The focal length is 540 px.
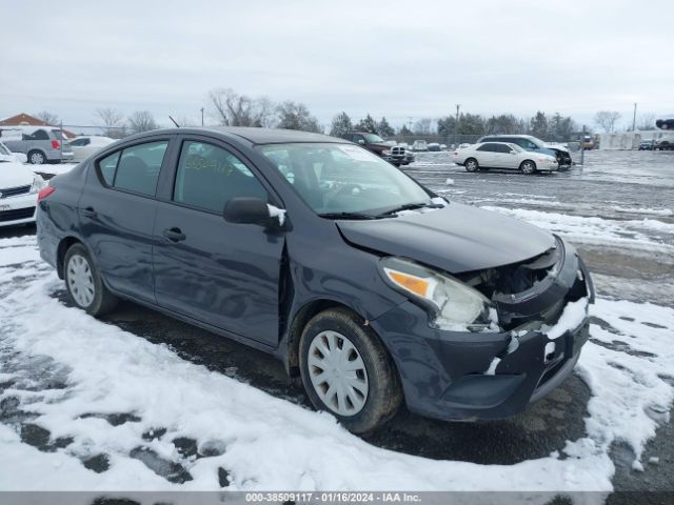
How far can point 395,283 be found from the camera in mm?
2732

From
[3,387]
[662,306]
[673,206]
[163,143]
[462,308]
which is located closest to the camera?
[462,308]

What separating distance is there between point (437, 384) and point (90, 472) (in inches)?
69.6

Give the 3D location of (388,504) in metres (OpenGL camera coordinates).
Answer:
(0.23, -1.14, -2.43)

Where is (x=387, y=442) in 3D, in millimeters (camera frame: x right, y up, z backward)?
(273, -1037, -2938)

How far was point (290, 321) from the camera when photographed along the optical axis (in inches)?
126

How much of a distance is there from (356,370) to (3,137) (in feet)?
89.3

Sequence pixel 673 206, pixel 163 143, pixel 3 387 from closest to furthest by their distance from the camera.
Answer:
1. pixel 3 387
2. pixel 163 143
3. pixel 673 206

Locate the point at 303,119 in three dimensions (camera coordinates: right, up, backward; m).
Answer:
(-4.57, 18.36, -74.25)

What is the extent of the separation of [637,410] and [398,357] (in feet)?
5.40

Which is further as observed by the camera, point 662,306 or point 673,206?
point 673,206

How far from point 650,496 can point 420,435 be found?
1.12 metres

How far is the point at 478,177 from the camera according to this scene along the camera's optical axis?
2169cm

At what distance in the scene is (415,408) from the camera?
9.00 feet

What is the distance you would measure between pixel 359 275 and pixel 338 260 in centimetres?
17

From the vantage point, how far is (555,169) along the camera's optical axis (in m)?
23.6

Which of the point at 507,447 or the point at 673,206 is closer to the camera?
the point at 507,447

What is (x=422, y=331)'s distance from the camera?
262 centimetres

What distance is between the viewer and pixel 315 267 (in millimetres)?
3027

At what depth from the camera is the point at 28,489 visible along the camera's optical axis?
2.52 meters

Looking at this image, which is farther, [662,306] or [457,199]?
[457,199]

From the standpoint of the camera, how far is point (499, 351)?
262 centimetres

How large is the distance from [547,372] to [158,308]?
2764 millimetres
